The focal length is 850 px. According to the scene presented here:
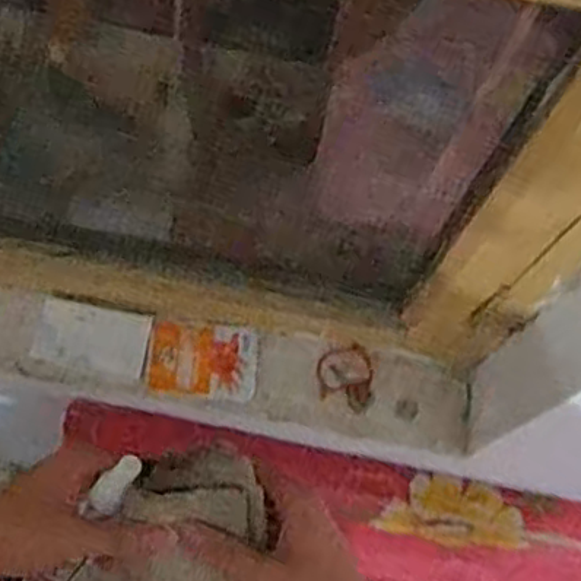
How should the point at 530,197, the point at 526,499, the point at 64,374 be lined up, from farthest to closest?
the point at 526,499, the point at 64,374, the point at 530,197

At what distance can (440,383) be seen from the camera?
2.498 ft

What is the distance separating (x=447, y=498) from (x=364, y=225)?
285mm

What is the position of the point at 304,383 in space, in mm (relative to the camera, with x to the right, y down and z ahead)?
(12, 81, 751)

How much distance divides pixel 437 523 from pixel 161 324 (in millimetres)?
334

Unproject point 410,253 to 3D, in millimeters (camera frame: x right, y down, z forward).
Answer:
(104, -33, 741)

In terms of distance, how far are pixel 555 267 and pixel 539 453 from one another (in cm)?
27.2

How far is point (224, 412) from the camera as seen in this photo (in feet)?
2.453

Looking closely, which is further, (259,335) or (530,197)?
(259,335)

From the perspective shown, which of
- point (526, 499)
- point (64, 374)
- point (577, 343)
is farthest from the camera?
point (526, 499)

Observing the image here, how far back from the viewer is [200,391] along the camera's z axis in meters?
0.751

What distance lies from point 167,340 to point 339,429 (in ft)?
0.563

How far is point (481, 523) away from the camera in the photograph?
33.43 inches

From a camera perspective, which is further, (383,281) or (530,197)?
(383,281)

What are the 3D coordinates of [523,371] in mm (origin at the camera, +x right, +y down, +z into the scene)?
(200, 69, 750)

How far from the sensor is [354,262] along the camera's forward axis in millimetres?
756

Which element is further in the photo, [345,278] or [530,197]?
[345,278]

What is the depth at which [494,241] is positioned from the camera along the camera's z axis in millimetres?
547

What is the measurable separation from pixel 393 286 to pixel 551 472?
0.750 ft

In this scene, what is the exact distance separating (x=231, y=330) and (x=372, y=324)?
0.126m

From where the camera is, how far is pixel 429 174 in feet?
2.396

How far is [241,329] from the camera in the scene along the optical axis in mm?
763

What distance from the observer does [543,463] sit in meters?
0.791
